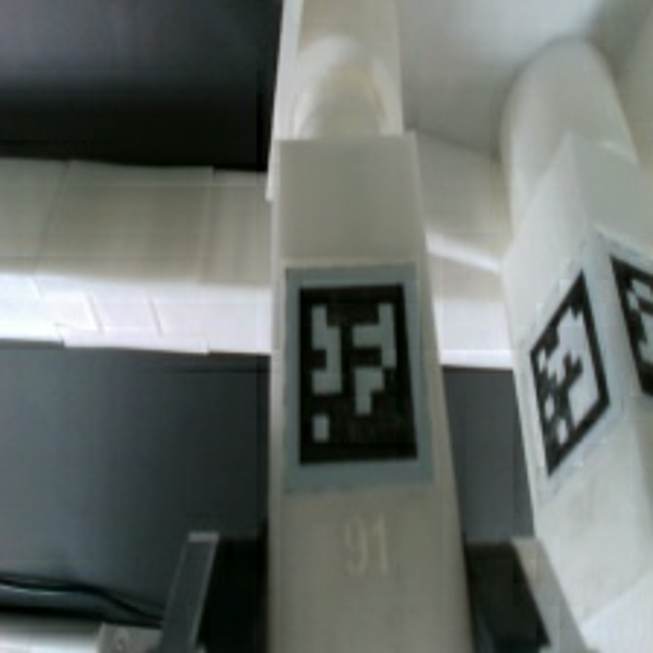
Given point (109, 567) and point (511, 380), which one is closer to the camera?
point (511, 380)

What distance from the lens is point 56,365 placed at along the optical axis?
0.225 meters

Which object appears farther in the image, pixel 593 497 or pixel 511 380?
pixel 511 380

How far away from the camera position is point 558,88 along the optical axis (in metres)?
0.131

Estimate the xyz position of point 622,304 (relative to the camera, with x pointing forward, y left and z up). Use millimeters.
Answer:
(98, -62, 2)

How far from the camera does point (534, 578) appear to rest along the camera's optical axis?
0.072 metres

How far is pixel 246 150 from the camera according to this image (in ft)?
0.527

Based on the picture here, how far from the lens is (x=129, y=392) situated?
233mm

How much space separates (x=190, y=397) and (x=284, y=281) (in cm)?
17.0

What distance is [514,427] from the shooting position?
0.777ft

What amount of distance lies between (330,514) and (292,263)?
2.5 cm

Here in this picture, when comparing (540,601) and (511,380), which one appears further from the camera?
(511,380)

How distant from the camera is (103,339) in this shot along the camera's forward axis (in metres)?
0.159

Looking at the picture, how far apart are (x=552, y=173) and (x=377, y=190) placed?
2.45 inches

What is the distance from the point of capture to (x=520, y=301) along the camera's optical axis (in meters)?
0.126

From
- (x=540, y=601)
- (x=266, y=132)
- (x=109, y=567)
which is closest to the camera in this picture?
(x=540, y=601)

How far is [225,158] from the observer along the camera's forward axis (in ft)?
0.534

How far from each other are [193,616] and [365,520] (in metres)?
0.027

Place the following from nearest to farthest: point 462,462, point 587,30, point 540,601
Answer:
point 540,601 → point 587,30 → point 462,462

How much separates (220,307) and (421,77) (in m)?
0.076

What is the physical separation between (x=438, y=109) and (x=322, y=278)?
8.5 centimetres

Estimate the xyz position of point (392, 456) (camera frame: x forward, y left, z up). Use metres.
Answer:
(0.069, -0.009, -0.011)

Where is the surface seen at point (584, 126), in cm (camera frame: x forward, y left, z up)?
(12.4, -6.8, 2.9)
